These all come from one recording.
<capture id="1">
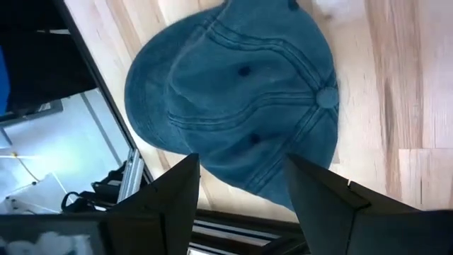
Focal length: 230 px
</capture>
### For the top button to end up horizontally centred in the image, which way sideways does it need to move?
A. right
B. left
B.

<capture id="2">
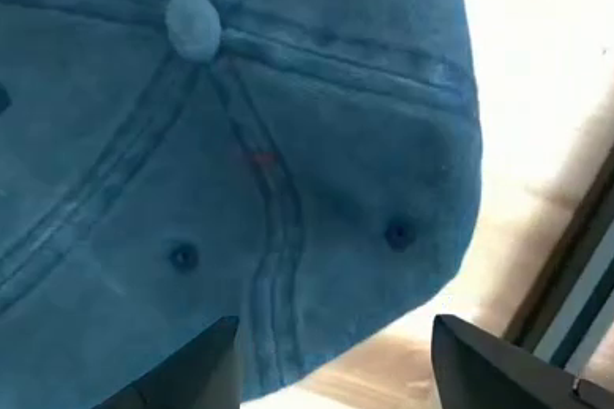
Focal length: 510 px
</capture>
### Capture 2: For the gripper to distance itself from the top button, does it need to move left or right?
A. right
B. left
A.

